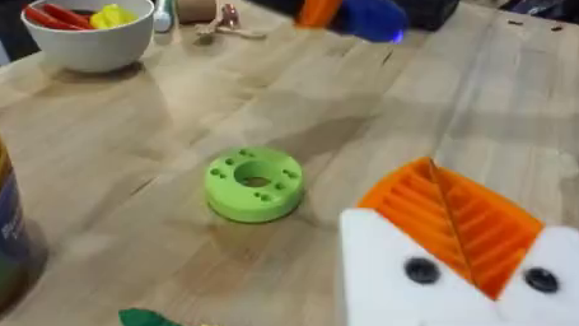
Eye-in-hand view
Work out how far the surface at x=88, y=144 is from the camera's viewpoint. In m, please.
0.484 meters.
Work out how far the surface at x=428, y=50 is from the camera's viewpoint. In m, please.
0.700 meters.
Work out how far the surface at x=73, y=89 is from the camera's viewpoint. In m, please.
0.575 meters.
Work out how far the surface at x=47, y=113 is from the camera's viewpoint. In m, please.
0.529 meters.
